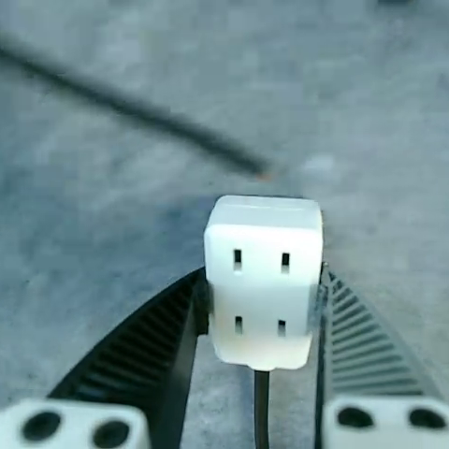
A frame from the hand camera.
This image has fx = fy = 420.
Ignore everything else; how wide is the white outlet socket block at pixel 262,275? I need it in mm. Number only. 33
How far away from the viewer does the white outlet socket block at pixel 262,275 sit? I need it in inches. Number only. 5.1
